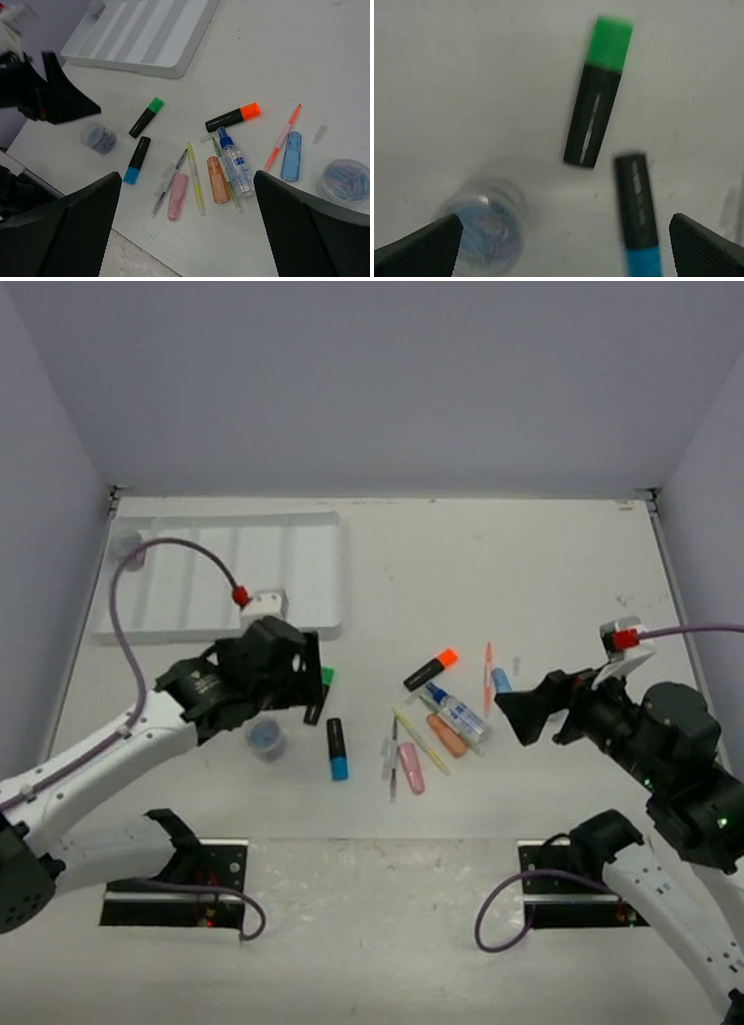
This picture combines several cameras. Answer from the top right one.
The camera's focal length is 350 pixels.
To grasp the green-capped black highlighter at <597, 90>, the gripper must open about 0.03 meters.
The longest measurement of the green-capped black highlighter at <597, 90> is around 0.10 meters.
The photo places the green-capped black highlighter at <597, 90> at a depth of 0.24 meters.
